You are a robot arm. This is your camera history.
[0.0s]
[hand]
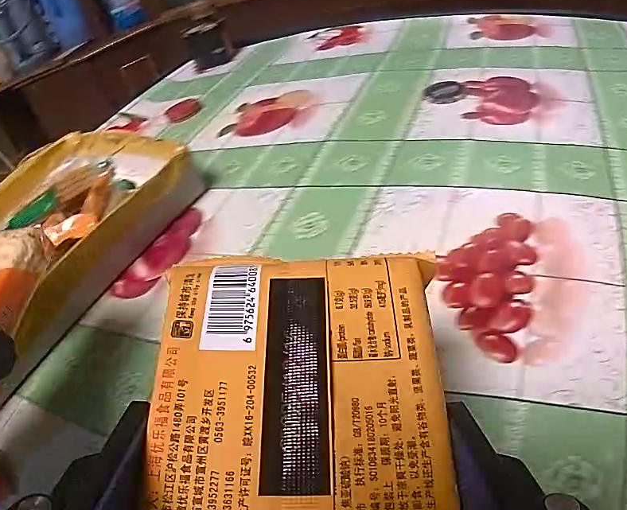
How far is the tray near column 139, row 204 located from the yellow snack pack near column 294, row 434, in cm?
23.7
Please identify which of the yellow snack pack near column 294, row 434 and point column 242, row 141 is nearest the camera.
yellow snack pack near column 294, row 434
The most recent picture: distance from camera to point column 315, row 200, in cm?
30.5
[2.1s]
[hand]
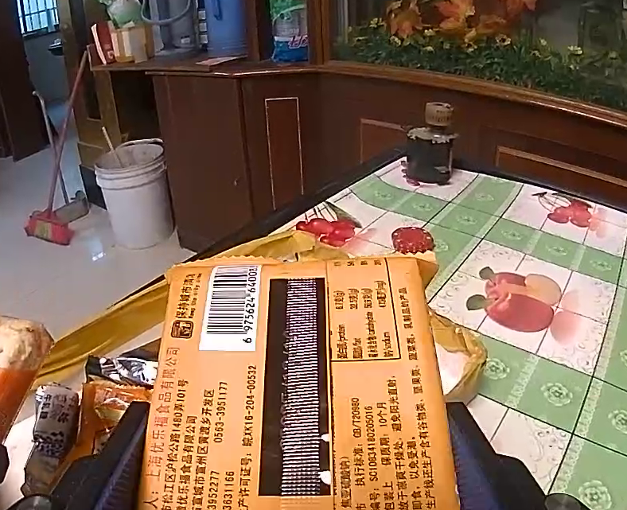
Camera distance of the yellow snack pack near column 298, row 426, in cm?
10.2
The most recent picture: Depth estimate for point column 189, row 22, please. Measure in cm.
150.9
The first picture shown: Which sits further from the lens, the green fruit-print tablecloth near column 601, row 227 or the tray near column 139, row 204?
tray
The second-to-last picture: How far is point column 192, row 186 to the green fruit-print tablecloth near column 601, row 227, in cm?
26.2
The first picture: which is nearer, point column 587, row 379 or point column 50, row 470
point column 587, row 379
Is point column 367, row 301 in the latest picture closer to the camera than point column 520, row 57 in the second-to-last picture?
Yes
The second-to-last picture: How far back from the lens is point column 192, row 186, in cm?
33.5
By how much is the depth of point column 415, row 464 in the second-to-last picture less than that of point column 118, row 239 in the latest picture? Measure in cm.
185.8
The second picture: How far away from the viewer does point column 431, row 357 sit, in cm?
11.4
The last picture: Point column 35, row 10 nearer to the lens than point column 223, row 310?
No
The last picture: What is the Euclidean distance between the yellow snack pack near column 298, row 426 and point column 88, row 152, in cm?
243.5
